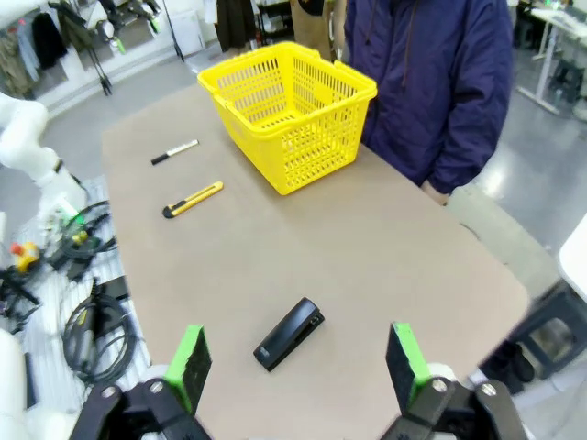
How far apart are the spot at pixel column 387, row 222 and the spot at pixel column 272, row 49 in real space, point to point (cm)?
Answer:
approx. 50.7 cm
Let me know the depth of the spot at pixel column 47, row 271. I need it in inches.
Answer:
approx. 32.1 in
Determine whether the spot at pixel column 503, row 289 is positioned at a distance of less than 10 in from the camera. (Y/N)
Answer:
N
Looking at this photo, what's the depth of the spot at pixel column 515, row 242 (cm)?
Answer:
approx. 154.2 cm
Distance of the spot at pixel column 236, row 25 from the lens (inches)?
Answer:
approx. 79.9 in
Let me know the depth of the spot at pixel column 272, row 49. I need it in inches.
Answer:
approx. 29.3 in
